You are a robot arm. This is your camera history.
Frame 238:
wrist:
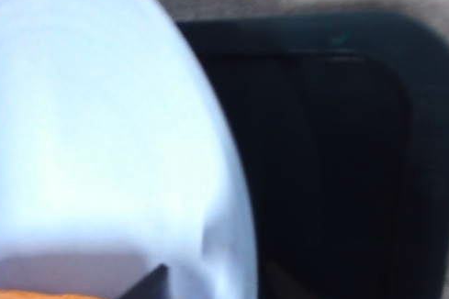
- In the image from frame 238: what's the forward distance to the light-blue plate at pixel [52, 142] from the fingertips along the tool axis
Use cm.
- Something like 4 centimetres.
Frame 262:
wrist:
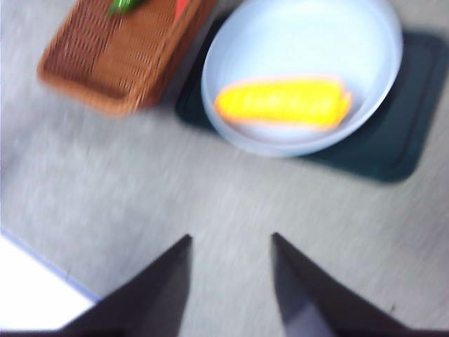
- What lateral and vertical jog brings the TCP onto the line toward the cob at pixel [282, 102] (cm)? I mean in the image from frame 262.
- Shift 5 centimetres right and 2 centimetres up.
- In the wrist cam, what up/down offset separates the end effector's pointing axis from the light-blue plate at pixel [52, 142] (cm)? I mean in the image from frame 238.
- Estimate: 3 centimetres up.
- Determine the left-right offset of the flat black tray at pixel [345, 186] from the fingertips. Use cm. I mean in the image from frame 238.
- Looks like 4 centimetres right.
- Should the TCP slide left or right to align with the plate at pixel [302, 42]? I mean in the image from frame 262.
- The answer is right.
